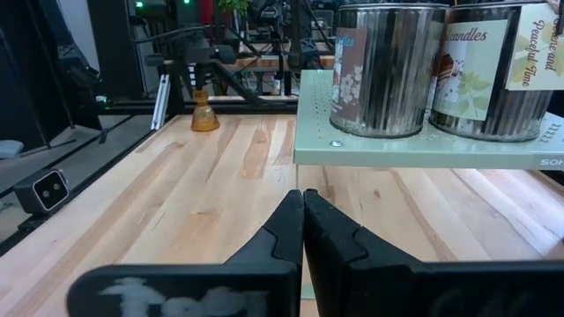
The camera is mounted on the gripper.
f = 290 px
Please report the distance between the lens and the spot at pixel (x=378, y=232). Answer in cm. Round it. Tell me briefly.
About 34 centimeters.
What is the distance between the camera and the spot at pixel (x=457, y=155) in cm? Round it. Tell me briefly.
Close to 19 centimeters.
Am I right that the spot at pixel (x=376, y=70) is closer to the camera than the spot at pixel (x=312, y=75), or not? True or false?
true
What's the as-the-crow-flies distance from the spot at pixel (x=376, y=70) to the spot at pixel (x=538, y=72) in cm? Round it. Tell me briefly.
Looks like 10 centimeters.
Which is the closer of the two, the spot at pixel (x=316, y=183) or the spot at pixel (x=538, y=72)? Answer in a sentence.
I'd say the spot at pixel (x=538, y=72).
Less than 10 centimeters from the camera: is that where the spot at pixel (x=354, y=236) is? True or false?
true
